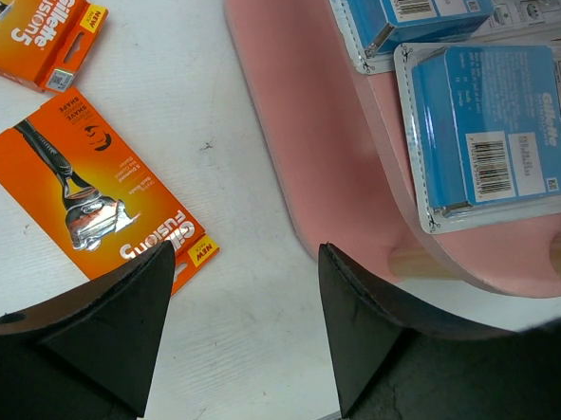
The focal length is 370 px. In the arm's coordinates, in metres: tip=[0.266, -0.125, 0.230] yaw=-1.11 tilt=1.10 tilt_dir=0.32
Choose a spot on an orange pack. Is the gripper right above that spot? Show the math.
Orange pack: at (108, 210)
Spot straight below the gripper: (202, 265)
Error right in the picture ≈ -0.083 m
Error up in the picture ≈ 0.044 m
Picture right, in the arm's axes = (cos(yaw), sin(yaw)) = (cos(-1.11), sin(-1.11)) = (0.445, -0.896)
Picture up, in the arm's axes = (-sin(yaw), cos(yaw)) = (0.896, 0.445)
Move = error right × picture right + error up × picture up = -0.083 × (0.445, -0.896) + 0.044 × (0.896, 0.445) = (0.002, 0.094) m
New position = tip + move = (0.266, -0.125) + (0.002, 0.094) = (0.268, -0.031) m
Distance to move = √(0.002² + 0.094²) = 0.094 m
Lined up (within 0.02 m)? 0.094 ≥ 0.02, so no
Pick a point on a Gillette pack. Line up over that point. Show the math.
Gillette pack: at (484, 117)
Spot straight below the gripper: (202, 265)
Error right in the picture ≈ 0.120 m
Error up in the picture ≈ 0.069 m
Picture right, in the arm's axes = (cos(yaw), sin(yaw)) = (cos(-1.11), sin(-1.11)) = (0.445, -0.896)
Picture up, in the arm's axes = (-sin(yaw), cos(yaw)) = (0.896, 0.445)
Move = error right × picture right + error up × picture up = 0.120 × (0.445, -0.896) + 0.069 × (0.896, 0.445) = (0.115, -0.077) m
New position = tip + move = (0.266, -0.125) + (0.115, -0.077) = (0.381, -0.202) m
Distance to move = √(0.115² + (-0.077)²) = 0.138 m
Lined up to begin with (within 0.02 m)? 0.138 ≥ 0.02, so no
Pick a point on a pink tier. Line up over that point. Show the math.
Pink tier: at (341, 159)
Spot straight below the gripper: (202, 265)
Error right in the picture ≈ 0.135 m
Error up in the picture ≈ 0.107 m
Picture right, in the arm's axes = (cos(yaw), sin(yaw)) = (cos(-1.11), sin(-1.11)) = (0.445, -0.896)
Picture up, in the arm's axes = (-sin(yaw), cos(yaw)) = (0.896, 0.445)
Move = error right × picture right + error up × picture up = 0.135 × (0.445, -0.896) + 0.107 × (0.896, 0.445) = (0.156, -0.073) m
New position = tip + move = (0.266, -0.125) + (0.156, -0.073) = (0.422, -0.198) m
Distance to move = √(0.156² + (-0.073)²) = 0.172 m
Lined up to begin with (within 0.02 m)? 0.172 ≥ 0.02, so no
